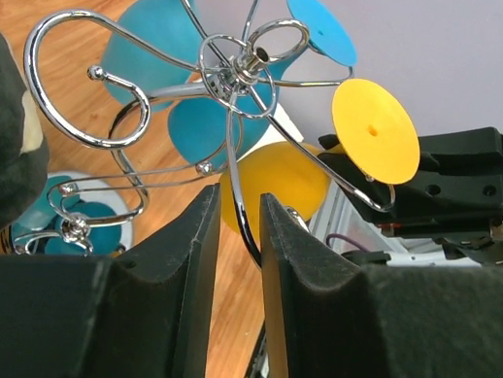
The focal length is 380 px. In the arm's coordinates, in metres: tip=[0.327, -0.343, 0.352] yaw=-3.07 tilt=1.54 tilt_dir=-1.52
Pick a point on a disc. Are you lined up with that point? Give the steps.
Disc: at (375, 129)
Spot straight below the gripper: (40, 335)
Offset right in the picture ~ 0.106 m
Offset up in the picture ~ 0.087 m
Picture right, in the arm's axes = (cos(yaw), sin(yaw)) = (cos(-3.07), sin(-3.07)) = (-0.997, -0.072)
Picture up, in the arm's axes = (-sin(yaw), cos(yaw)) = (0.072, -0.997)
Move = offset right * picture right + offset up * picture up = 0.106 * (-0.997, -0.072) + 0.087 * (0.072, -0.997) = (-0.099, -0.094) m
Target = tip + move = (0.327, -0.343) + (-0.099, -0.094) = (0.228, -0.437) m
Length of the move = sqrt((-0.099)**2 + (-0.094)**2) = 0.137 m
Lined up (within 0.02 m)? 0.137 >= 0.02, so no
